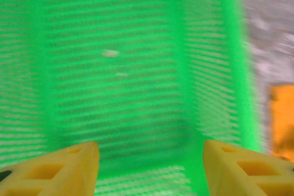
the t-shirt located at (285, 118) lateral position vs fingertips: Right by 207 millimetres.
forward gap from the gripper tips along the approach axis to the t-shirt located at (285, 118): 167 millimetres.
